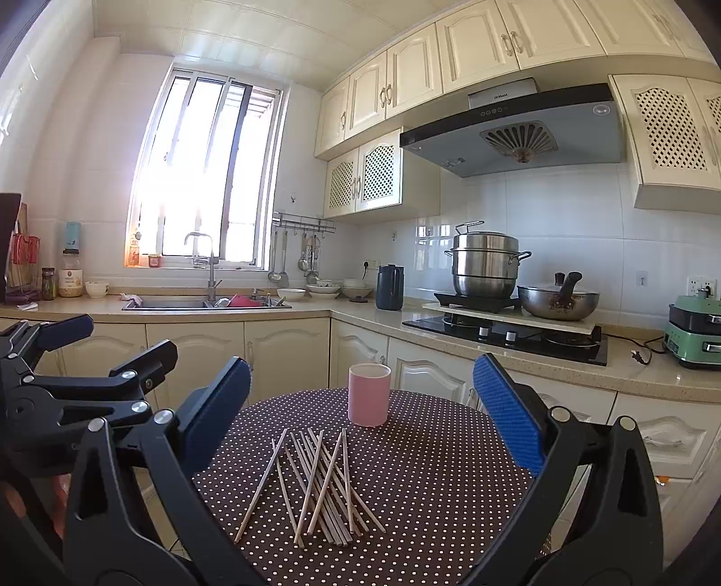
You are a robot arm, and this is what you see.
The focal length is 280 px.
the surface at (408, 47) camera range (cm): 111
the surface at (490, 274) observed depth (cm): 94
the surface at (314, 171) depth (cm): 189
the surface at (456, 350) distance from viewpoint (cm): 79
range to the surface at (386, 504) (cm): 27
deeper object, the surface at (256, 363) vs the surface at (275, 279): surface at (275, 279)
